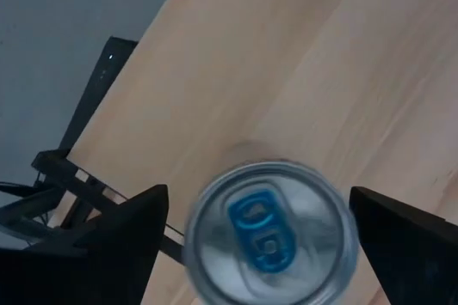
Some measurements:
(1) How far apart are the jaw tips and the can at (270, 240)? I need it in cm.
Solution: It measures 2.8 cm.
